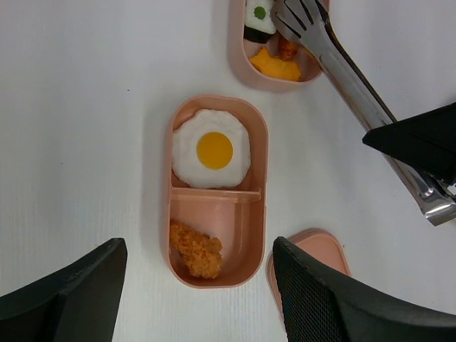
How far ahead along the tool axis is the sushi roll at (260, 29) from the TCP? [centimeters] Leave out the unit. 29.0
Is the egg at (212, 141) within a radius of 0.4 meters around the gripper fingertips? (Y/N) Y.
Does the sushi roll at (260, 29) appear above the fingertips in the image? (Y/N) Y.
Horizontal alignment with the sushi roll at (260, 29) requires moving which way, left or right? right
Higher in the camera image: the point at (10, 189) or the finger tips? The point at (10, 189).
